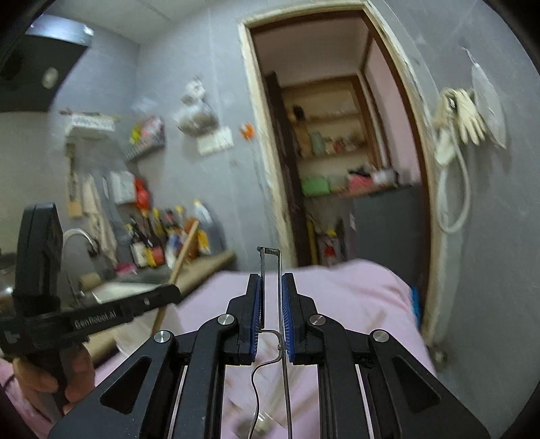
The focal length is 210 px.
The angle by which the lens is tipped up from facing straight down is 82°.
